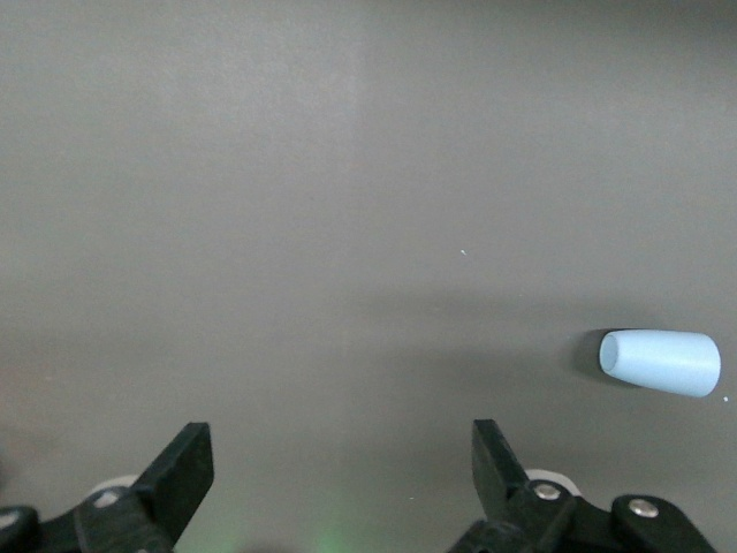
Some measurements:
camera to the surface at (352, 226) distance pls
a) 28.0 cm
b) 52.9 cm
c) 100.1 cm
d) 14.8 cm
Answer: b) 52.9 cm
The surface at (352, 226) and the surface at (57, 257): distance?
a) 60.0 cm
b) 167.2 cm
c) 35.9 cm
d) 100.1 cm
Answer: c) 35.9 cm
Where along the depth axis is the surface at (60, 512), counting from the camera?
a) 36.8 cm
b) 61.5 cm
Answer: b) 61.5 cm
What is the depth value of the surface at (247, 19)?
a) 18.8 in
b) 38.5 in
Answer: a) 18.8 in
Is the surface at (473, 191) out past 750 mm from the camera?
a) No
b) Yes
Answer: a) No
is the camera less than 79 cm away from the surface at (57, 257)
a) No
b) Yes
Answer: b) Yes
